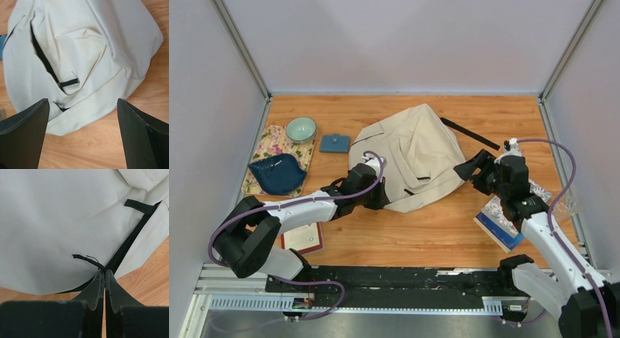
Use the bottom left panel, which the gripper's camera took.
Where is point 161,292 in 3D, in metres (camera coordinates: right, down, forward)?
(0.114, 0.058, 0.211)

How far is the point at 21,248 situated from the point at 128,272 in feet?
0.394

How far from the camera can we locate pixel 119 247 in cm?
17.7

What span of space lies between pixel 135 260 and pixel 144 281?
0.045 metres

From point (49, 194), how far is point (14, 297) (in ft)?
0.362

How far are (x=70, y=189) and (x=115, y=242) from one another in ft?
0.246

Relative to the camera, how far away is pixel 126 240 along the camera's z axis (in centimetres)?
17.3

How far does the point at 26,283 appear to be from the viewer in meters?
0.166

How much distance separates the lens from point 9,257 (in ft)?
0.515

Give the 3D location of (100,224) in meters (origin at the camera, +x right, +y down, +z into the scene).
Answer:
(0.018, -0.032, 0.169)

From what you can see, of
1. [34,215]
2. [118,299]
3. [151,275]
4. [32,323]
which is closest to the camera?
[32,323]

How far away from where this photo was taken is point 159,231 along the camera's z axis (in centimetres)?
17.6

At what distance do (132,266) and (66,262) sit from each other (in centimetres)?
7.8

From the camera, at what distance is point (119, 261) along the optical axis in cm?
17.2

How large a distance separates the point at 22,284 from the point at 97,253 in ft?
0.277

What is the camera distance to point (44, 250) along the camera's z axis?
16.3 centimetres

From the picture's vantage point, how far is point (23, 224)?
0.153m

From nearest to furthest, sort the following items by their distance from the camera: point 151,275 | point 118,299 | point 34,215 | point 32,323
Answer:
point 32,323 → point 118,299 → point 34,215 → point 151,275

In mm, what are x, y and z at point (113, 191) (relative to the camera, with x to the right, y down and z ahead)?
(32, -68, 163)

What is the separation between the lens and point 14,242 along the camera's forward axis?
0.155 metres

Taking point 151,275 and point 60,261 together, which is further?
point 151,275

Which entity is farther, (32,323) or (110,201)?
(110,201)

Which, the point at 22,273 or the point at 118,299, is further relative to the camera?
the point at 22,273
